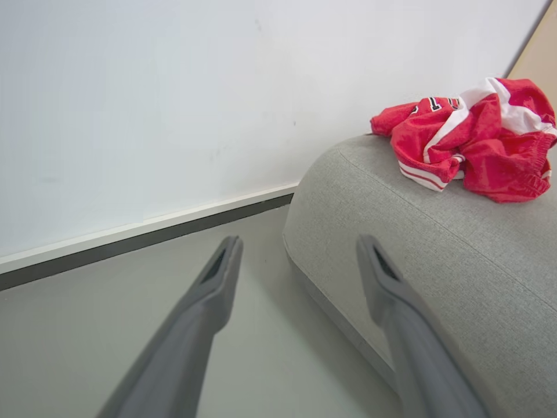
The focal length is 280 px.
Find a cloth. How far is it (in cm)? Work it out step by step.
Pixel: (478, 137)
Edge pixels: (401, 171), (554, 125)
Span in pixels = √((554 − 401)² + (171 − 125)²) = 160 px
Physical span ≈ 20.7 cm
Distance = focal length × physical span ÷ span in pixels = 280 × 20.7 ÷ 160 = 36.2 cm
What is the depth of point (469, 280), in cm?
32.2
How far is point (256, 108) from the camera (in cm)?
58.6
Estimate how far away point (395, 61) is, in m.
0.77
